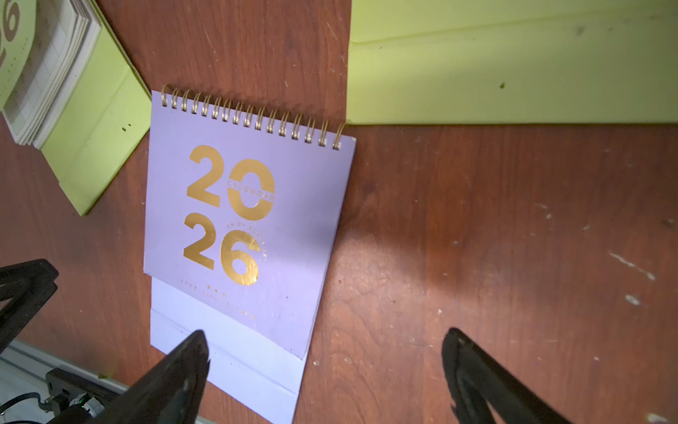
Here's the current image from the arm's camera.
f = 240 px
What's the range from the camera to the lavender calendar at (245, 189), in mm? 157
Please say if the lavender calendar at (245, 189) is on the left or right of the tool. left
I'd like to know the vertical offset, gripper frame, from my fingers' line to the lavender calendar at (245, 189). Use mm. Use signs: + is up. +29
